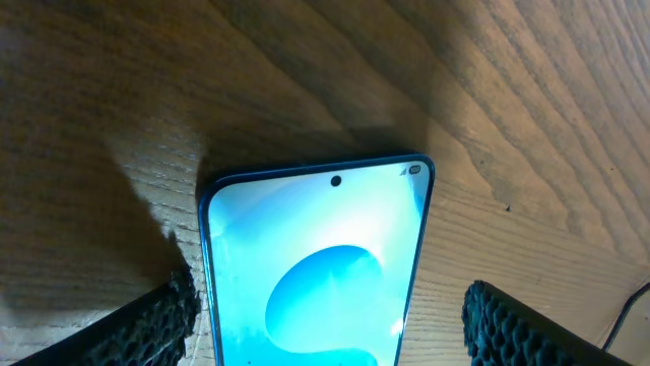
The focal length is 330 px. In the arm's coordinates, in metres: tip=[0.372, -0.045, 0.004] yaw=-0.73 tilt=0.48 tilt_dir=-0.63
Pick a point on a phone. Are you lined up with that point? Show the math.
Phone: pixel (312, 229)
Spot straight below the gripper: (307, 277)
Gap right in the image ≈ 0.002 m
Gap up in the image ≈ 0.018 m
Image right, in the arm's axes = (cos(yaw), sin(yaw)) = (cos(-0.73), sin(-0.73)) = (0.745, -0.667)
Image up, in the arm's axes = (-sin(yaw), cos(yaw)) = (0.667, 0.745)
Move = gap right × image right + gap up × image up = 0.002 × (0.745, -0.667) + 0.018 × (0.667, 0.745) = (0.013, 0.012) m
Target = tip + move = (0.372, -0.045) + (0.013, 0.012) = (0.385, -0.033) m
Length of the move = √(0.013² + 0.012²) = 0.018 m
Lined up (within 0.02 m)? 0.018 < 0.02, so yes
